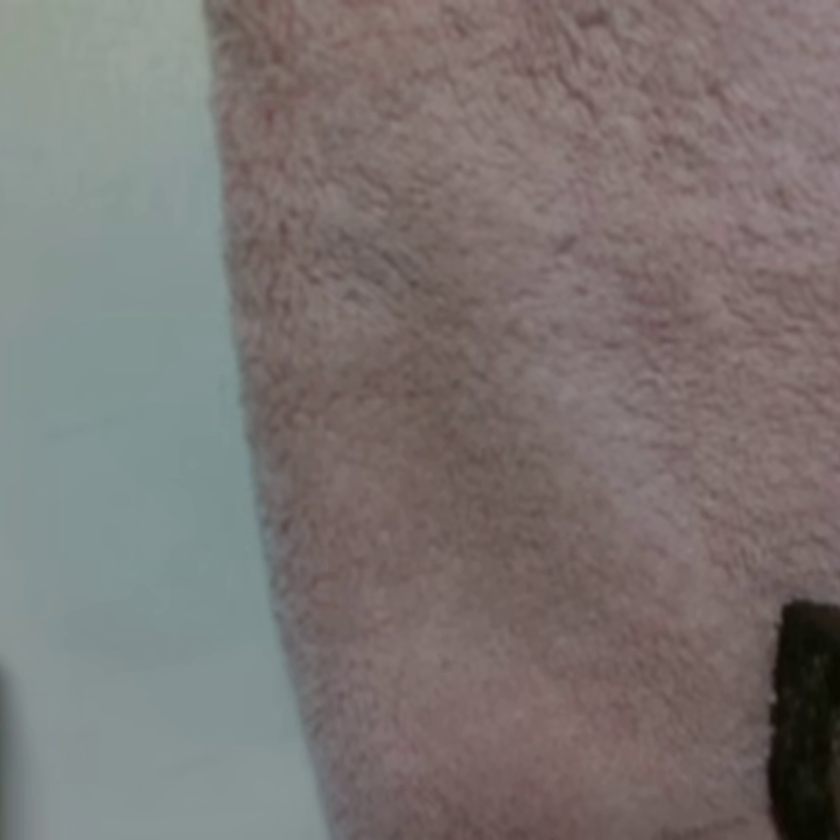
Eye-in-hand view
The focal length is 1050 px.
1. How far forward until the jaws are level with the plush towel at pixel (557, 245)? Reply in plain English.
The remaining forward travel before the fingers are even with the plush towel is 0.010 m.
2. Identify whether the plush towel is left or right of the gripper in the image. Reply in plain English.
The side of the gripper that the plush towel is on is the right.
